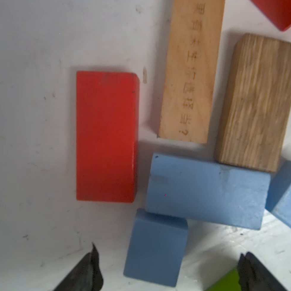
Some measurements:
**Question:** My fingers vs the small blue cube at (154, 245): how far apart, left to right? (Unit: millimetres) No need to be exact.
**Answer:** left 7 mm

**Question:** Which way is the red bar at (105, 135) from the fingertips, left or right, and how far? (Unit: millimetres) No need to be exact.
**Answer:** left 31 mm

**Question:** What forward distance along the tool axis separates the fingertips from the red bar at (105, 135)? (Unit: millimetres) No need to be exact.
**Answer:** about 29 mm

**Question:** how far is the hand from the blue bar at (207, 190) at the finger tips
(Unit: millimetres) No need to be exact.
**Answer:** about 37 mm

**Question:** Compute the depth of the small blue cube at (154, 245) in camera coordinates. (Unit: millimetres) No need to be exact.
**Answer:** about 104 mm

